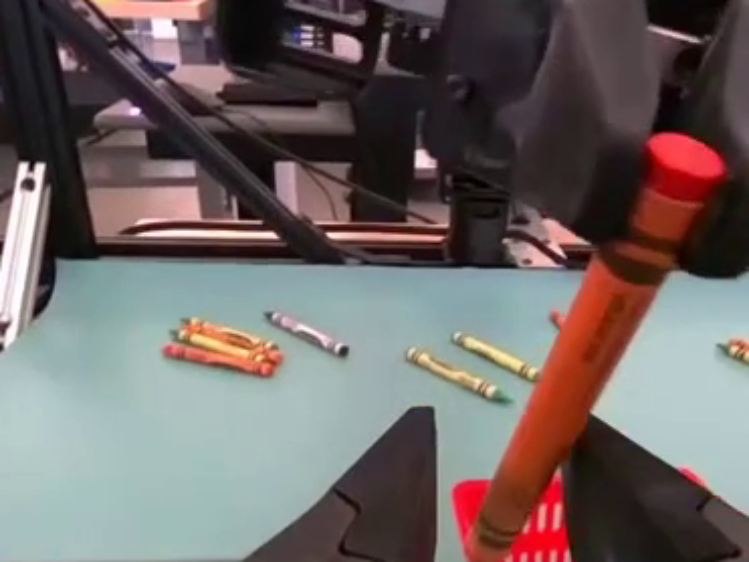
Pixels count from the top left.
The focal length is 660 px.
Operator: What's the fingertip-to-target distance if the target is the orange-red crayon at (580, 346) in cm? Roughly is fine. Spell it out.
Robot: three centimetres
